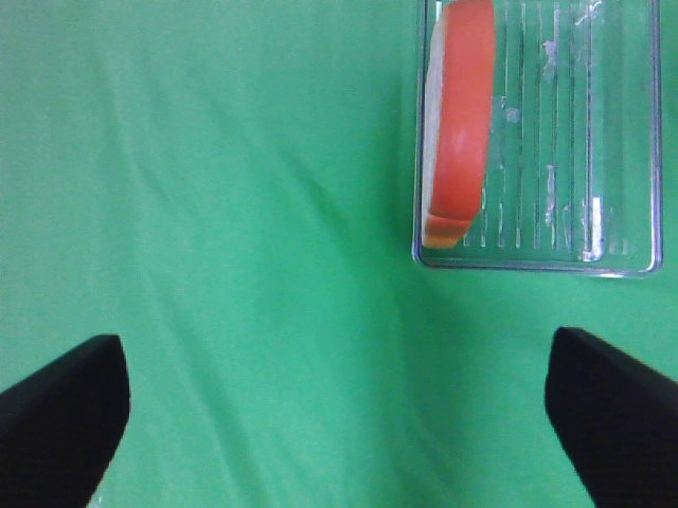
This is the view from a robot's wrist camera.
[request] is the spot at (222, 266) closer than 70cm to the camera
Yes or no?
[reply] yes
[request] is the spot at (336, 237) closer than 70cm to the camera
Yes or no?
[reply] yes
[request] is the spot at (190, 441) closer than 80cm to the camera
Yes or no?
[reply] yes
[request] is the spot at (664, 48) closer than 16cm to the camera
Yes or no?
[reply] no
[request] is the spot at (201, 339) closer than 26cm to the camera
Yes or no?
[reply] no
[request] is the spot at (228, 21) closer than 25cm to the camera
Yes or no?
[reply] no
